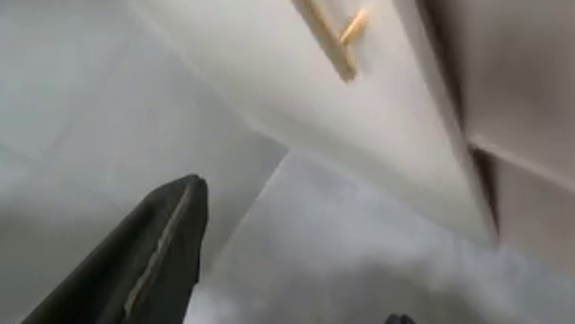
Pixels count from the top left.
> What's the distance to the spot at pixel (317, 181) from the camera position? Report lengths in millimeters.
Approximately 1016 mm
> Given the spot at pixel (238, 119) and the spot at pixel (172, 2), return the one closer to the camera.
The spot at pixel (172, 2)
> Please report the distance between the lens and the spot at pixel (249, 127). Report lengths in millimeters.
Approximately 945 mm
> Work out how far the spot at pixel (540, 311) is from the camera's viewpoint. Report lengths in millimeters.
Approximately 784 mm
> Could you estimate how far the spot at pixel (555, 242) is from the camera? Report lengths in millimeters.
Approximately 733 mm
